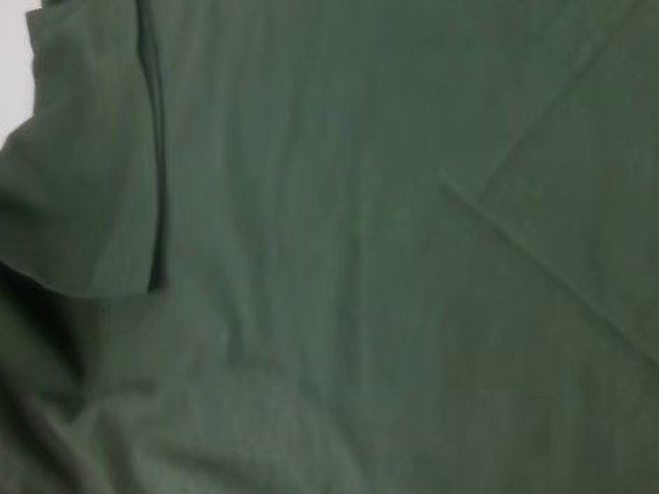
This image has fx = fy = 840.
The vector from the shirt at [358, 251] to the spot at [523, 107] has a length of 80 millimeters.
The estimated distance from the spot at [372, 476] to the spot at [80, 210] is 246 millimeters.
Comparing how far the shirt at [358, 251] and the spot at [589, 468] are from the camera, the farther is the shirt at [358, 251].
The range from the camera to the spot at [372, 476] is 283 millimeters.
The estimated depth of the spot at [232, 32] from the camera is 389 millimeters.
The spot at [589, 468] and the spot at [588, 206] sit about 73 millimeters from each other.
The distance from the camera to the spot at [588, 206] is 242 millimeters.
The vector from the spot at [232, 32] to the spot at [613, 256] has a length of 222 millimeters.
